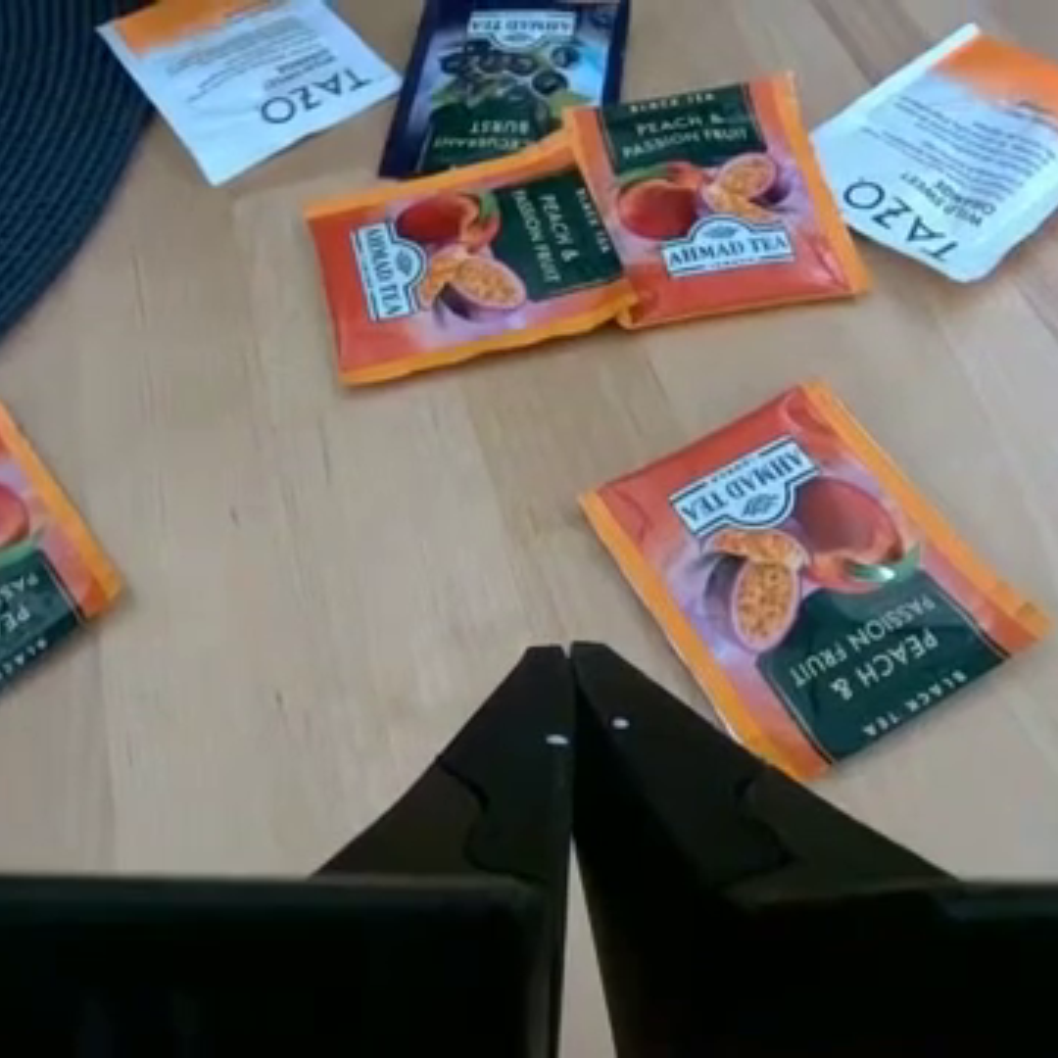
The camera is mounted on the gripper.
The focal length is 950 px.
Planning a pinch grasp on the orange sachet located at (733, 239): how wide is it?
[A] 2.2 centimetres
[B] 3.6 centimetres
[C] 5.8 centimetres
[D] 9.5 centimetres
C
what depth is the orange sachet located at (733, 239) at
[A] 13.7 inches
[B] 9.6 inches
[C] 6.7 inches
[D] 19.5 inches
B
